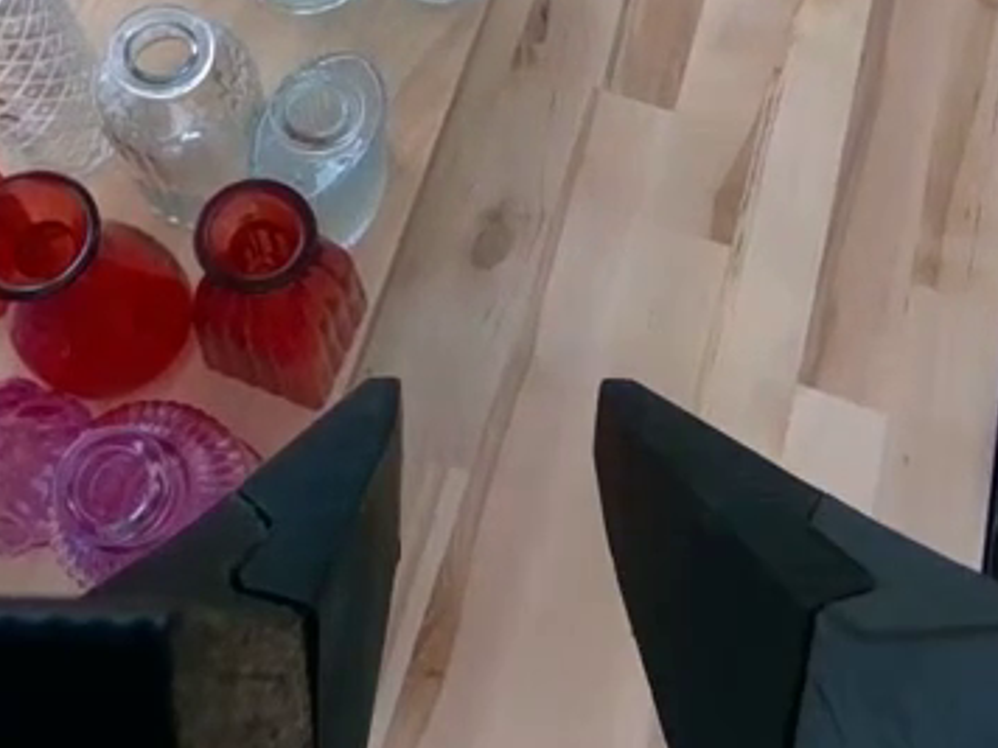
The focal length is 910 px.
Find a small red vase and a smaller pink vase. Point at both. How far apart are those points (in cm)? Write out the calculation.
Small red vase: at (91, 278), depth ≈ 29.3 cm
Smaller pink vase: at (158, 463), depth ≈ 24.3 cm
Offset in the image plane ≈ 6.1 cm
Depth offset = 29.3 - 24.3 = 5.0 cm
Total distance = sqrt(offset in the image plane^2 + depth offset^2) = sqrt(6.1^2 + 5.0^2) = 7.9 cm
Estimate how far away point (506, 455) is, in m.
0.407
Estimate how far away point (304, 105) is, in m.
0.329
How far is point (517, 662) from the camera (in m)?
0.379
